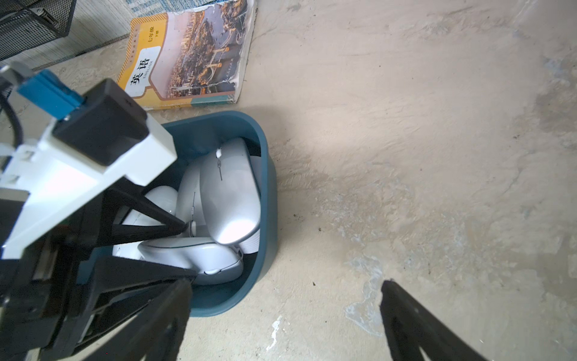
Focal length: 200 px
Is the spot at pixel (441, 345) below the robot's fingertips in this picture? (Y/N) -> Y.
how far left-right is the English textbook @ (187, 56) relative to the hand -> Maybe 0.164 meters left.
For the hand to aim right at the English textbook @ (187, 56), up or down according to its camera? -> Up, toward the English textbook @ (187, 56).
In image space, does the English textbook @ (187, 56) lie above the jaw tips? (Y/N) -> Y.
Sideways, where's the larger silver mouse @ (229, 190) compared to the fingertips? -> 0.053 meters left, more or less.
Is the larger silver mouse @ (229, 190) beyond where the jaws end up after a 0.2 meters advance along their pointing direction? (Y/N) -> N.
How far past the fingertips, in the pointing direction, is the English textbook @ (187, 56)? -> About 0.317 meters.
